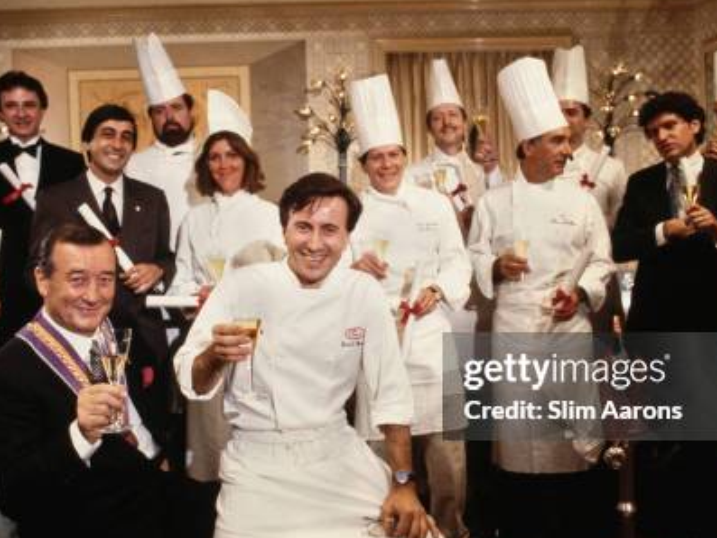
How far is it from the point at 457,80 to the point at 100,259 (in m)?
6.51

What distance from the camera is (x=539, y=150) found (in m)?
3.30

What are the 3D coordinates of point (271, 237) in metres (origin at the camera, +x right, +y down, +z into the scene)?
(-0.39, -0.14, 3.28)

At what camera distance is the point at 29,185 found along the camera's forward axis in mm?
3417

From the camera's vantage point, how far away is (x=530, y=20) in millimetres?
7685

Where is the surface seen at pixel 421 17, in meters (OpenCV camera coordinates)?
(0.66, -2.65, 7.65)

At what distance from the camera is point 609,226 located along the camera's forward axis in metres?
4.36

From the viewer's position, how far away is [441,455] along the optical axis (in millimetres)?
3033

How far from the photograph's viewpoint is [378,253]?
2.98m

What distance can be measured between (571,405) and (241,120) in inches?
80.9

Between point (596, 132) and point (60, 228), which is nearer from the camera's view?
point (60, 228)

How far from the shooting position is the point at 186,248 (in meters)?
3.29

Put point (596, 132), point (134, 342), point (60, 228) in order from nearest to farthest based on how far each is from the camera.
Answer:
1. point (60, 228)
2. point (134, 342)
3. point (596, 132)

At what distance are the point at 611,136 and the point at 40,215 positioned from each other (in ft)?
14.5

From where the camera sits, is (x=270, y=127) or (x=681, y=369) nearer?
(x=681, y=369)

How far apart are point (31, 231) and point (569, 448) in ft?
8.29

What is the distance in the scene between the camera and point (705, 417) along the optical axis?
321cm

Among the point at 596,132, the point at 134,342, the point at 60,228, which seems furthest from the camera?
the point at 596,132

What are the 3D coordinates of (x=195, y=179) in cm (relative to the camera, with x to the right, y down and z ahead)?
(-77, -42, 342)

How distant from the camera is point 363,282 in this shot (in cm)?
216

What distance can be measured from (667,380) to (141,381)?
227 centimetres

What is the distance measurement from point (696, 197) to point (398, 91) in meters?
5.11

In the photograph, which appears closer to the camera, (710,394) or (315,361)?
(315,361)
